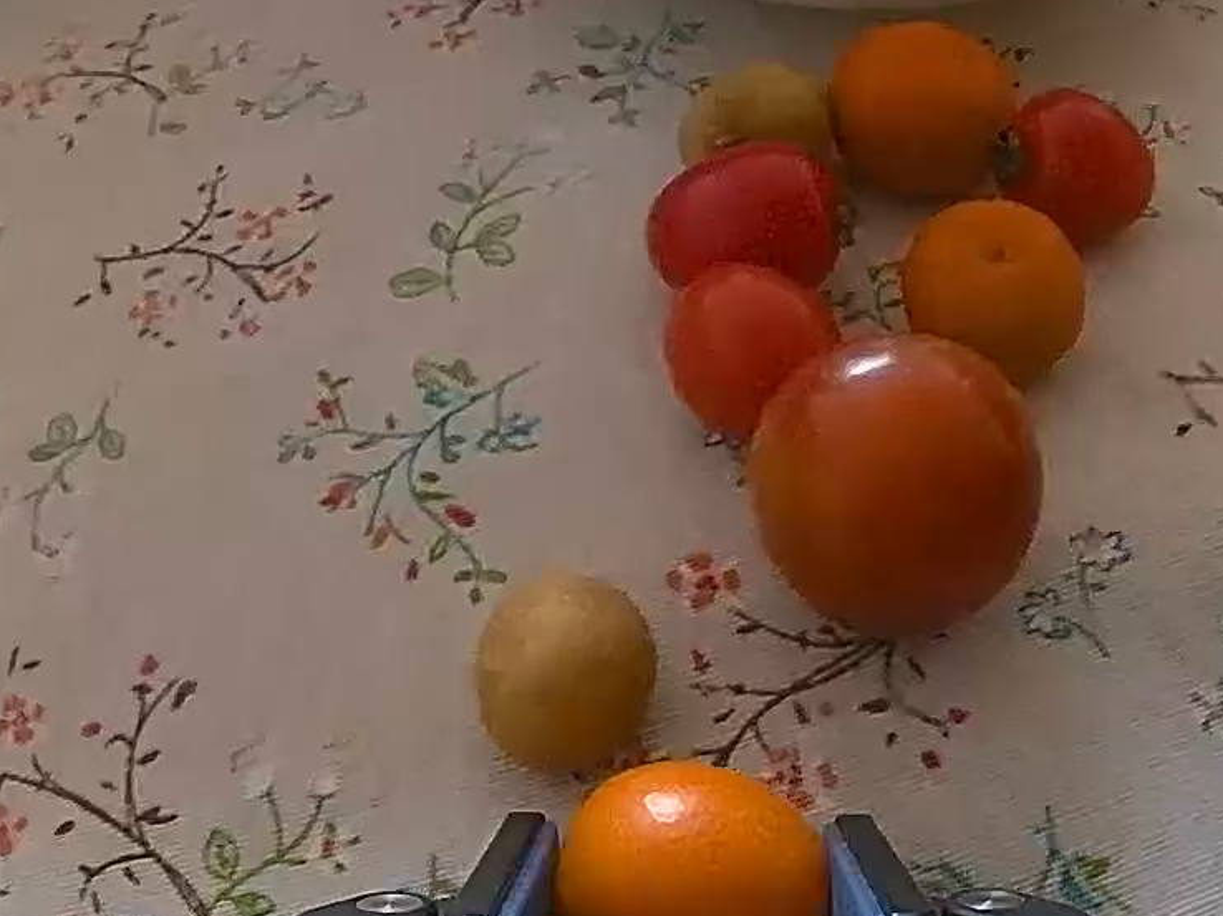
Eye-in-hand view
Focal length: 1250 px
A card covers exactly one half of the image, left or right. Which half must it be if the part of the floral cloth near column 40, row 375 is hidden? left
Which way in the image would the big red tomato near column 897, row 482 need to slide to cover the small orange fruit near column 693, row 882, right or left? left
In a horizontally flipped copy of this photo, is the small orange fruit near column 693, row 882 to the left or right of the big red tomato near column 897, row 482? right
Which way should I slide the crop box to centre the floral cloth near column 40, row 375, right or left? left
